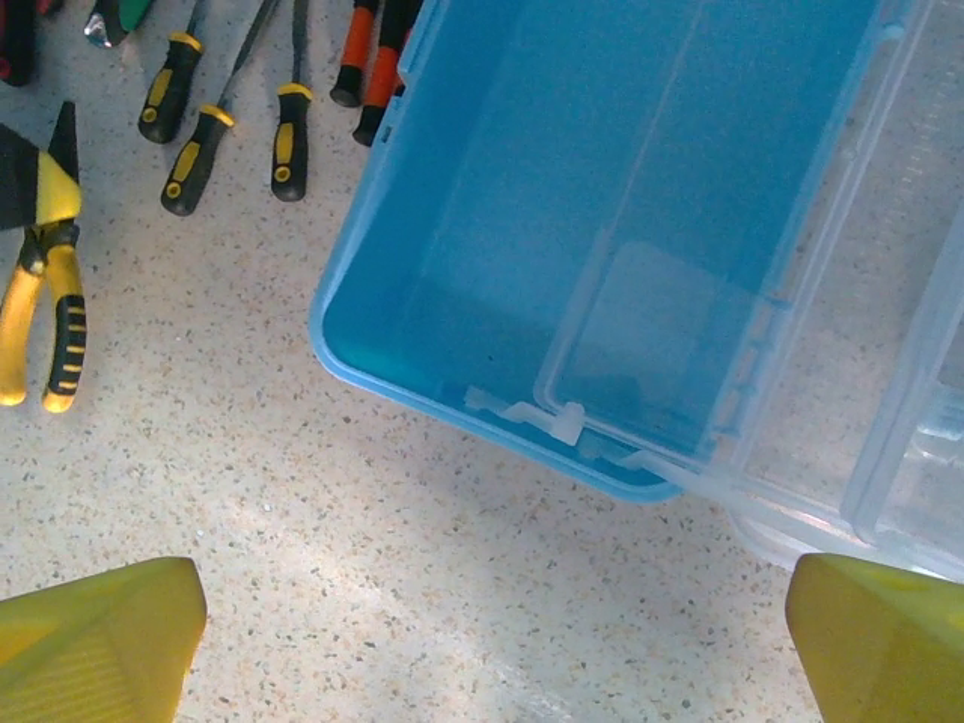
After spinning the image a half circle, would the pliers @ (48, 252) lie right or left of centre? right
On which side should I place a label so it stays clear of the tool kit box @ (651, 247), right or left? left
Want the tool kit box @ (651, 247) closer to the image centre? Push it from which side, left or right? right
